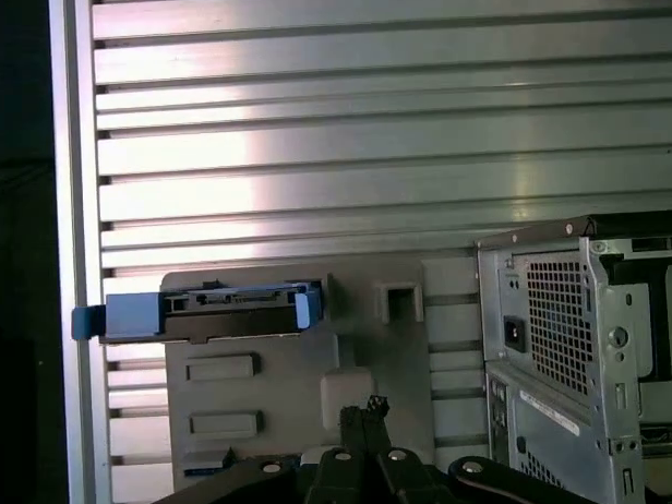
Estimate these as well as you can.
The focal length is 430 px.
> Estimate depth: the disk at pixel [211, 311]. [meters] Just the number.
0.212
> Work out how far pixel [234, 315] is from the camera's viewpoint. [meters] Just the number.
0.211
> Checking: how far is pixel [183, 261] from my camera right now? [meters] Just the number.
0.367
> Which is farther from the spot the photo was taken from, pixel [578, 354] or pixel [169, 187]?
pixel [169, 187]
